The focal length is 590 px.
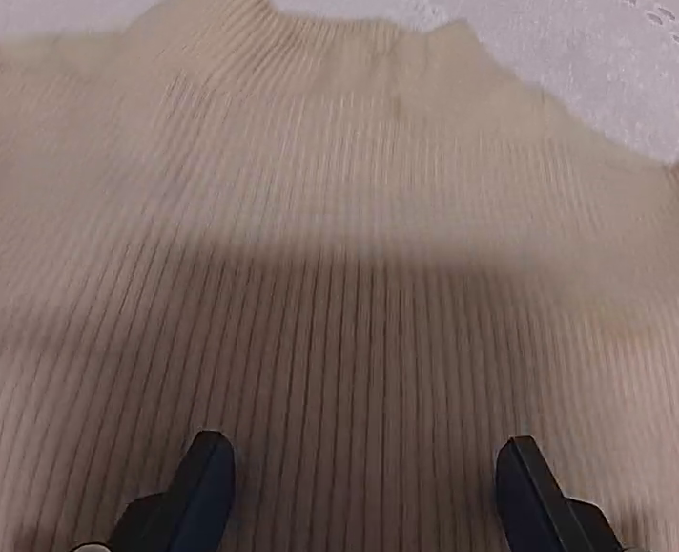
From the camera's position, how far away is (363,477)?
12.2cm

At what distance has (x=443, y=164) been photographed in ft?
0.652

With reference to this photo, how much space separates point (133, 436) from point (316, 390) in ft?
0.141

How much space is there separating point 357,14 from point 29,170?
17.5 cm

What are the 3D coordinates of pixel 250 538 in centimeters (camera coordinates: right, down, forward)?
(-1.9, 5.3, 11.1)

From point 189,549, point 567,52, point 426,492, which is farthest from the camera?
point 567,52

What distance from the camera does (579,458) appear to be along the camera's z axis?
131 millimetres

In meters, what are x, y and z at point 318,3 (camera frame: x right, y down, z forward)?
(-0.012, -0.134, 0.269)

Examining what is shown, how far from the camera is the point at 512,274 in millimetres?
165

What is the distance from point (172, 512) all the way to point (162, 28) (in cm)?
20.2

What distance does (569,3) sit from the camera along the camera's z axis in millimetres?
319

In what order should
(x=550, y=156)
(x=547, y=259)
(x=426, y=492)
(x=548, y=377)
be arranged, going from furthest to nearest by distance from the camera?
(x=550, y=156), (x=547, y=259), (x=548, y=377), (x=426, y=492)

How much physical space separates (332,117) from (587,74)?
0.158 meters

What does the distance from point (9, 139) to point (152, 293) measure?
8.7cm

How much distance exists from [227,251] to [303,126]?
64mm

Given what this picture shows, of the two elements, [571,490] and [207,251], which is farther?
[207,251]

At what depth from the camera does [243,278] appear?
15.2cm

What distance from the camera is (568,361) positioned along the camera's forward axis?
0.148m

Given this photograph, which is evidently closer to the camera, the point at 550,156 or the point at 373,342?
the point at 373,342

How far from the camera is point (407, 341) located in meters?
0.146

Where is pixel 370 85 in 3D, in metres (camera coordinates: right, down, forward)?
(0.012, -0.074, 0.221)

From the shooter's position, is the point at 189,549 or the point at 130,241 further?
the point at 130,241

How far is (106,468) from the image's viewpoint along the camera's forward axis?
0.115m
